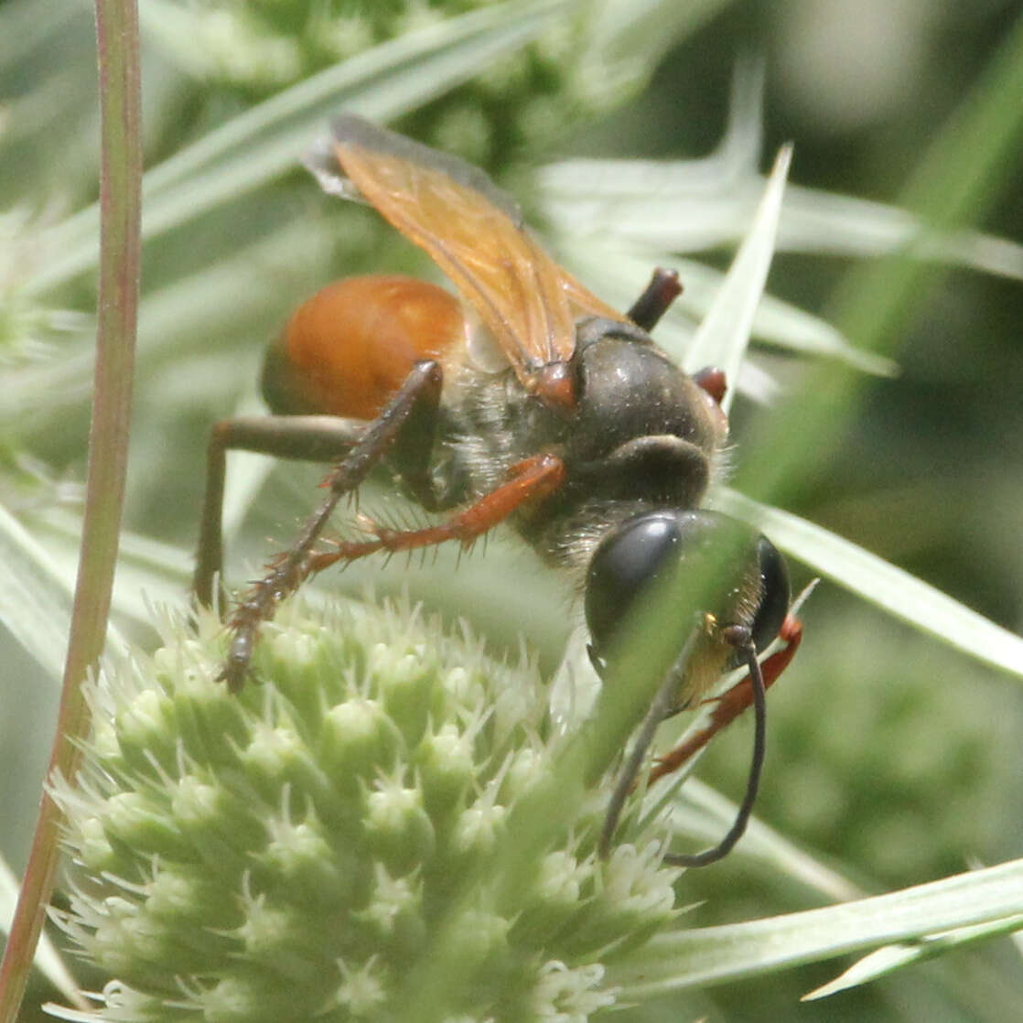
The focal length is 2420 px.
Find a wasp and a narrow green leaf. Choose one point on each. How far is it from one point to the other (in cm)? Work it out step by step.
Wasp: at (506, 436), depth ≈ 6.2 cm
Narrow green leaf: at (740, 287), depth ≈ 6.0 cm
Gap in the image plane ≈ 0.7 cm
Depth gap = 6.2 − 6.0 = 0.2 cm
Straight-line distance = √(gap in the image plane² + depth gap²) = √(0.7² + 0.2²) = 0.7 cm
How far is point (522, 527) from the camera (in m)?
0.059
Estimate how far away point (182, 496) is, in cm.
7.1
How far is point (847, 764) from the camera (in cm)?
7.4
